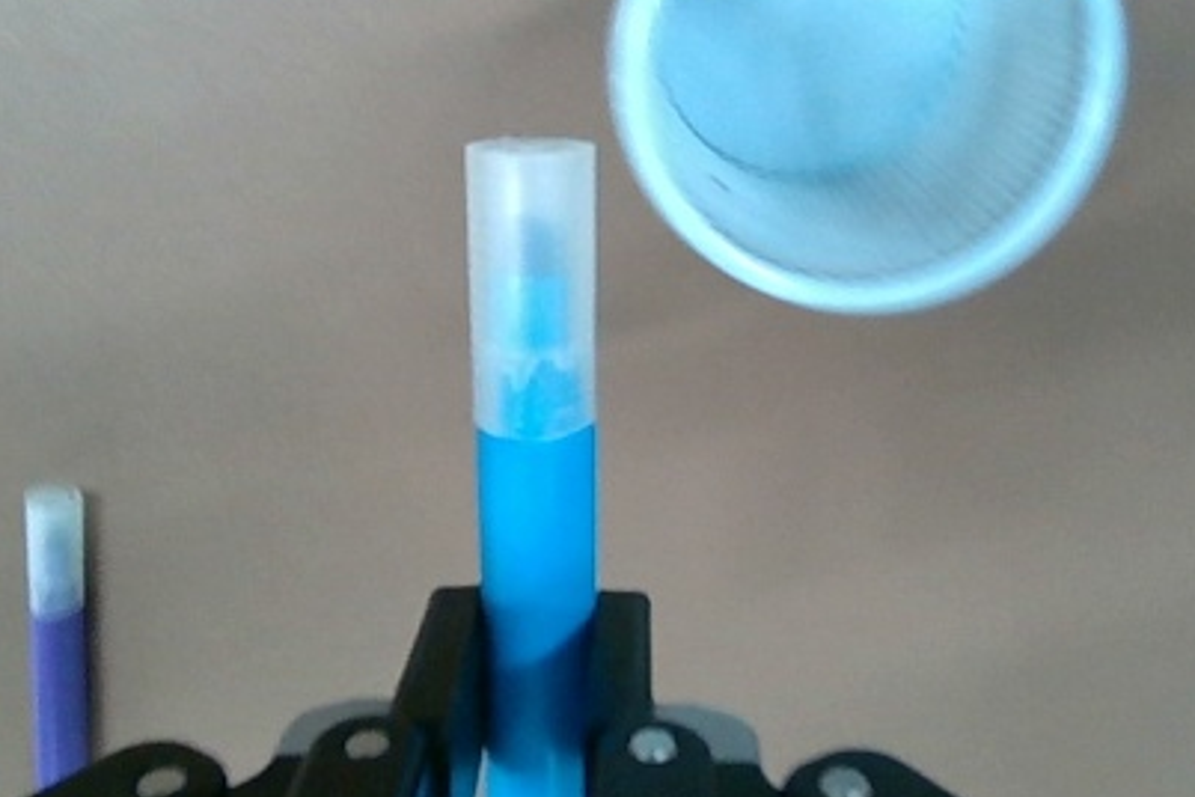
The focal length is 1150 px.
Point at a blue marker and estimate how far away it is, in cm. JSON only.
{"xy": [533, 188], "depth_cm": 13.6}
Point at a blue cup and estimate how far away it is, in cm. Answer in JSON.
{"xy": [869, 25], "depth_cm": 29.6}
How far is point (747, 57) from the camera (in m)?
0.299
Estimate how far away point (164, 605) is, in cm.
35.2
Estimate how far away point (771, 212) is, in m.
0.269
